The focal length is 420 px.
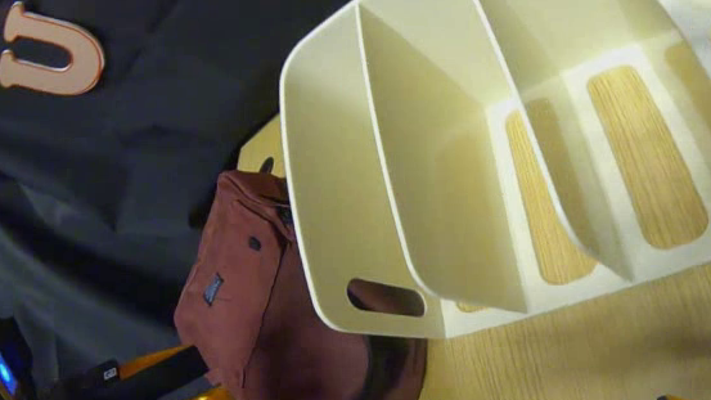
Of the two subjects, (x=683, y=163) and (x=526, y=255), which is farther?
(x=526, y=255)

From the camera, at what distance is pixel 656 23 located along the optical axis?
0.725 feet

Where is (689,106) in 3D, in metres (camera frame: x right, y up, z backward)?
(0.229, 0.088, -0.219)

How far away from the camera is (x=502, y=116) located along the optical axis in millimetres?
334

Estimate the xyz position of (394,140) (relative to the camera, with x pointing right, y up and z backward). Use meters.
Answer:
(0.021, 0.038, -0.237)

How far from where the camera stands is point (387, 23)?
26.5 centimetres

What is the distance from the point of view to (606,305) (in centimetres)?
23.8

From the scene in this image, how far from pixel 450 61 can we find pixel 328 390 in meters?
0.303

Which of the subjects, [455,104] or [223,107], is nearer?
[455,104]

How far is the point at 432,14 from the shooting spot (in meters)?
0.257

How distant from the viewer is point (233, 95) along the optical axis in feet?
1.981

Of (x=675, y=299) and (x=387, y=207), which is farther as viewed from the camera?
(x=387, y=207)

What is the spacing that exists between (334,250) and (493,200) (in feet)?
0.424

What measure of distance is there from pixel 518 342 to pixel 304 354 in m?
0.178

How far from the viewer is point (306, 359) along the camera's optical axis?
32.3cm

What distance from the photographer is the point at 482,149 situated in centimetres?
32.7

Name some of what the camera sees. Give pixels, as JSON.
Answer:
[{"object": "bookshelf", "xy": [527, 107]}, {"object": "schoolbag", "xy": [257, 337]}]

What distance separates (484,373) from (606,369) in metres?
0.102
